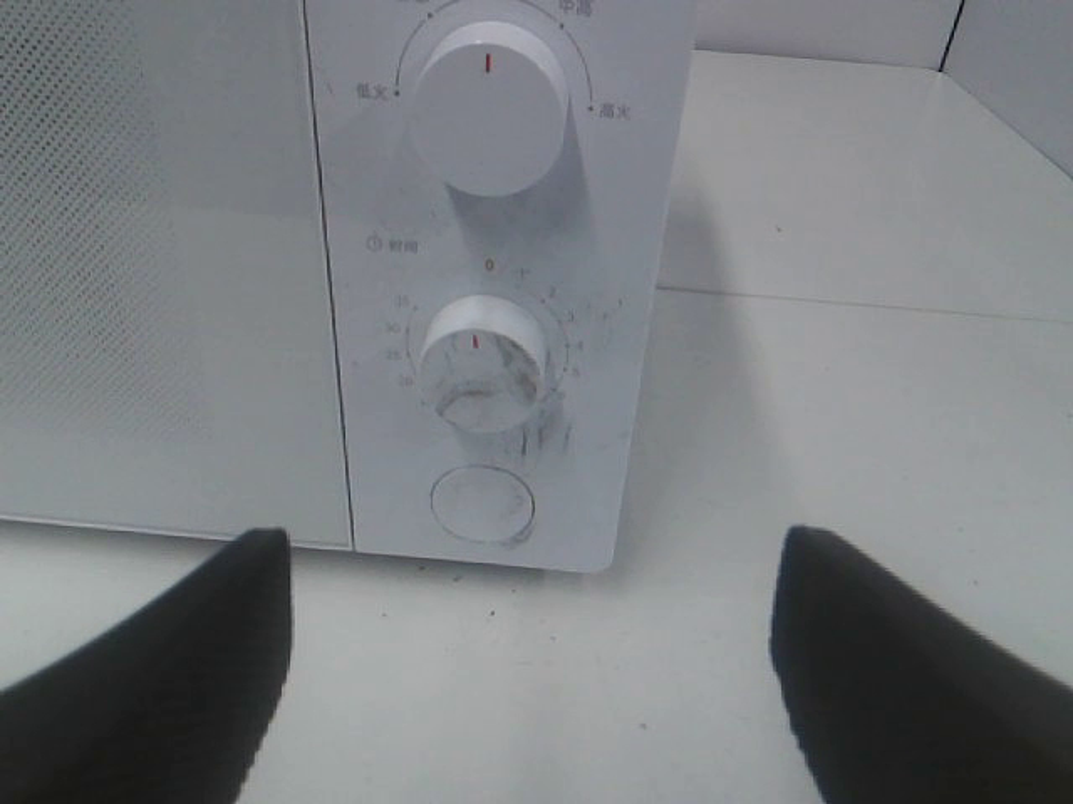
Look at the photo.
**Question:** What is the camera-relative position of the round button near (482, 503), in cm, with the axes x forward, y left, z up?
**Answer:** 28.6, 1.9, -4.5

**Question:** What is the camera-relative position of the round white dial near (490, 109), in cm, with the axes x forward, y left, z up?
**Answer:** 19.5, 1.1, 6.1

